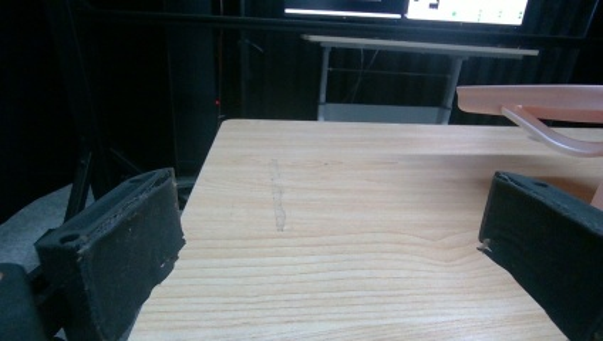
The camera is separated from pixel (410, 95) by 1342mm.
